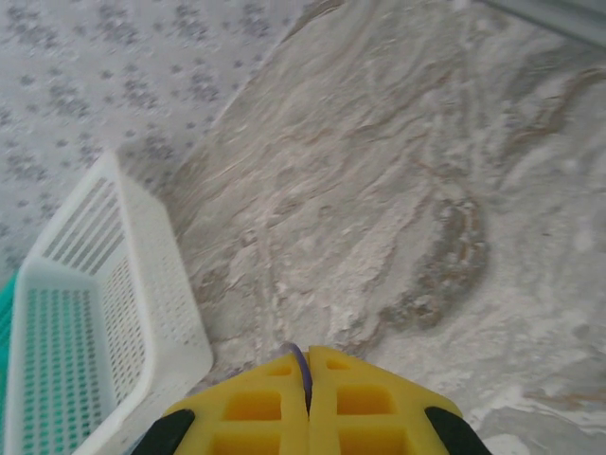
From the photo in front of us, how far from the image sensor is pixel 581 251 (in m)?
0.230

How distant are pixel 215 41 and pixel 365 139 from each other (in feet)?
0.909

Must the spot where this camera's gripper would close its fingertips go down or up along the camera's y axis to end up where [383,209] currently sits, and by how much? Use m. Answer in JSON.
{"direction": "up", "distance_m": 0.052}

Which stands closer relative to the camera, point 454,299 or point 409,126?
point 454,299

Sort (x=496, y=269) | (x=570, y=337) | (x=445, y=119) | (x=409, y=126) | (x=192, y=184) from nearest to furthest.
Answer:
(x=570, y=337)
(x=496, y=269)
(x=445, y=119)
(x=409, y=126)
(x=192, y=184)

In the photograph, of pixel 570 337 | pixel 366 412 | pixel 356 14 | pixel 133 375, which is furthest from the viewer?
pixel 133 375

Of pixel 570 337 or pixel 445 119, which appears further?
pixel 445 119

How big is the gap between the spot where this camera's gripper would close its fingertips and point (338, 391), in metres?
0.024

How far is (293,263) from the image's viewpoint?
0.373 m

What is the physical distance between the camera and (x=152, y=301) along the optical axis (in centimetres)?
34.2

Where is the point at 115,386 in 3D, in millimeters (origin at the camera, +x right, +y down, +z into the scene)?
(-248, 209, 483)

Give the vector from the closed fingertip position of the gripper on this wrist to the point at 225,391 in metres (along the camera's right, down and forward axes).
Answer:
(-0.016, -0.004, -0.023)

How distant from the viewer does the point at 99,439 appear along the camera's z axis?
0.305 meters

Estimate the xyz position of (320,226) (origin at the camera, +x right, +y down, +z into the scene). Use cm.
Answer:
(1.6, -0.2, 36.6)

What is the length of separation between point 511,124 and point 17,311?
0.628 meters

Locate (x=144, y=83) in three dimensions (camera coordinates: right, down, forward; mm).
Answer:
(-214, -193, 492)

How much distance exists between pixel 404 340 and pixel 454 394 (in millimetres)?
49

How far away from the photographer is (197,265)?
0.468 m

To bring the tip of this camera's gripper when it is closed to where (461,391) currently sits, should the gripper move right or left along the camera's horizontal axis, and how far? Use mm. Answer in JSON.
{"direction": "right", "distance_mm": 105}

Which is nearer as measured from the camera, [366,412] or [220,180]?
[366,412]

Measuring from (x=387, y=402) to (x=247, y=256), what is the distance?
0.357 m

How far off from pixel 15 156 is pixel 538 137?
0.593 meters

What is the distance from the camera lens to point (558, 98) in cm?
26.5

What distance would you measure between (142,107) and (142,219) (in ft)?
0.591

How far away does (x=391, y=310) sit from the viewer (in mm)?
295

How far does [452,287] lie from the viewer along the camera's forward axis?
0.272 meters

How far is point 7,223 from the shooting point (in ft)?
1.765
